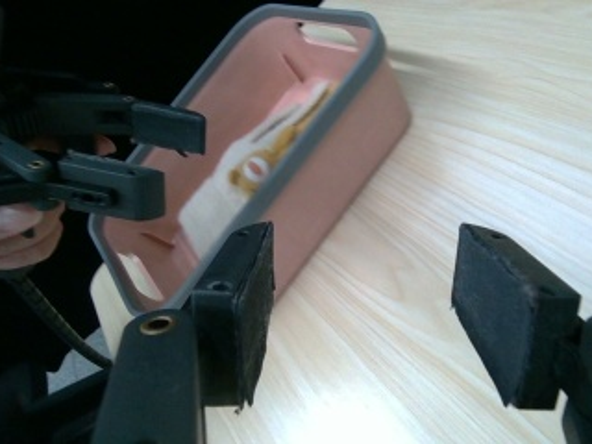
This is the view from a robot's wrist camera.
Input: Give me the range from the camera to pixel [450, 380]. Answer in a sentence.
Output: The distance from the camera to pixel [450, 380] is 22.7 cm.
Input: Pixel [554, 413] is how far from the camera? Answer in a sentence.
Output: The estimated depth of pixel [554, 413] from the camera is 19.1 cm.
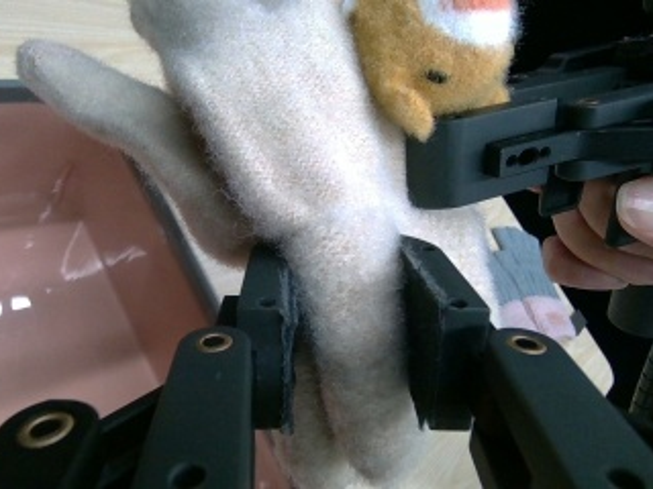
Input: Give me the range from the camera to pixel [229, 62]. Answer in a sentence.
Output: The distance from the camera to pixel [229, 62] is 8.0 cm.
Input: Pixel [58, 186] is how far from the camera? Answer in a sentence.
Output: The estimated depth of pixel [58, 186] from the camera is 25.5 cm.
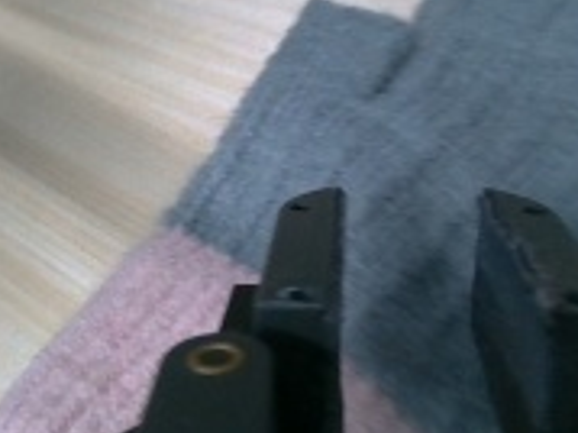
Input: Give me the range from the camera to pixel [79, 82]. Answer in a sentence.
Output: The distance from the camera to pixel [79, 82] is 20.0 cm.
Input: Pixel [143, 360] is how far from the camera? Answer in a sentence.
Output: The estimated depth of pixel [143, 360] from the camera is 13.0 cm.
